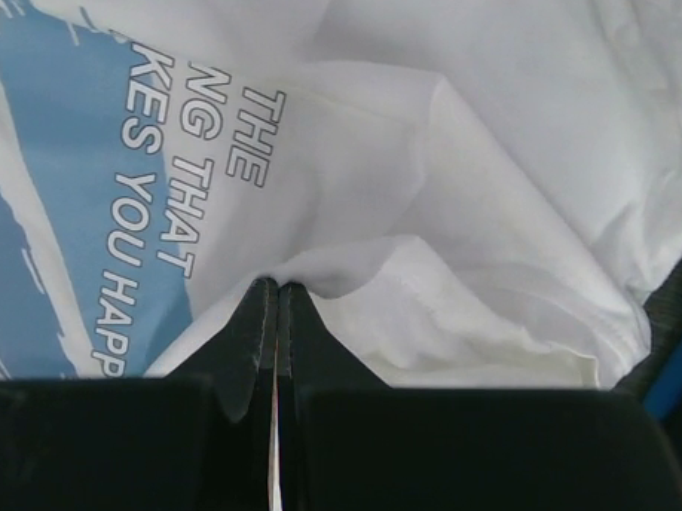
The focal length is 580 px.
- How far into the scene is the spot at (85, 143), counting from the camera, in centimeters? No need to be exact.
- 17 centimeters from the camera.
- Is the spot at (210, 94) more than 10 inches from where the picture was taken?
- no
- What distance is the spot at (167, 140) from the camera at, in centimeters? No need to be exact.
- The depth is 17 centimeters.
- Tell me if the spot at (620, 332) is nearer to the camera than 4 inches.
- no
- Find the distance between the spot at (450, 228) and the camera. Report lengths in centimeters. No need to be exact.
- Estimated at 19 centimeters.
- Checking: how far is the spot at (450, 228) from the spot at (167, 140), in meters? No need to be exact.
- Roughly 0.09 meters in a straight line.
